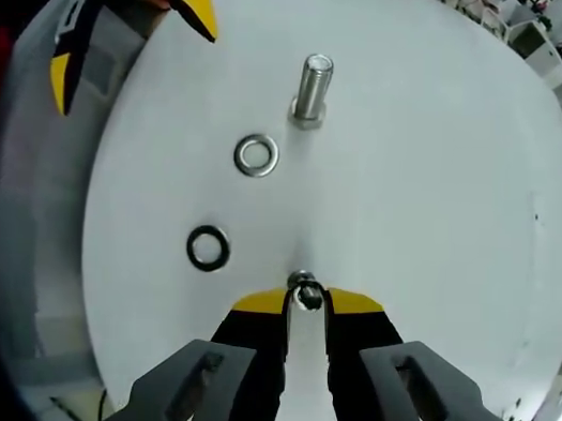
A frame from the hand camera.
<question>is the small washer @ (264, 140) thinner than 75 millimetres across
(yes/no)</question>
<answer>Yes</answer>
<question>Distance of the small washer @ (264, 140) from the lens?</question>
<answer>Close to 7.1 inches.</answer>
